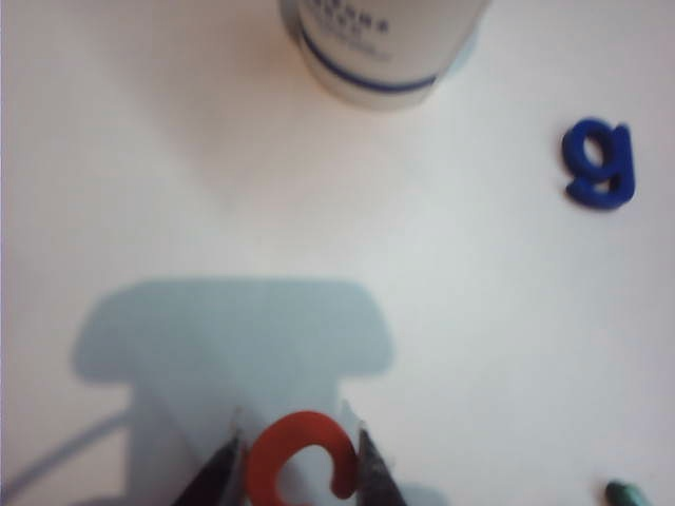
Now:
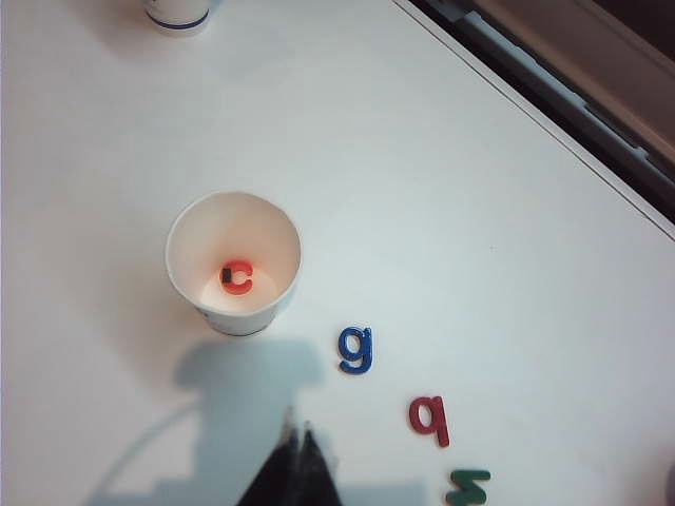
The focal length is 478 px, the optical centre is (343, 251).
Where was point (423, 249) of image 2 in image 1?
out of view
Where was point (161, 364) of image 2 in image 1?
[222, 143]
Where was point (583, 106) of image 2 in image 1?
out of view
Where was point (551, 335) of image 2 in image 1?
out of view
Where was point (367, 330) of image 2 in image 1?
[622, 129]
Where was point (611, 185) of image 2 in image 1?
out of view
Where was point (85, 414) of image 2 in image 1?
[64, 216]
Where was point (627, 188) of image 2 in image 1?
out of view
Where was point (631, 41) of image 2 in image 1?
out of view
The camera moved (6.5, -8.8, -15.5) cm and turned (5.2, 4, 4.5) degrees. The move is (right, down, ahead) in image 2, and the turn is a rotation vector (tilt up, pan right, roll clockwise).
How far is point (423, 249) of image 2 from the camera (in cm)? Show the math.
Same point in image 1: out of view, so can't triangulate
Depth by eye: about 37.3 cm
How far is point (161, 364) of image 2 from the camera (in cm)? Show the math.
Same point in image 1: (222, 143)
Lens distortion: small
Without the rotation = (222, 143) rotated by (-5.2, -4, -4.5) degrees = (181, 197)
Parallax in y = 197 - 364 = -167 px
Pixels from centre = 197 - 251 = -54 px
Depth = (focal length * move down - pixels from centre * move ahead) / parallax = (478 * (-8.8) - (-54) * (-15.5)) / (-167) = (-4206.4 - 837) / (-167) = -5043.4 / (-167) = 30.2 cm
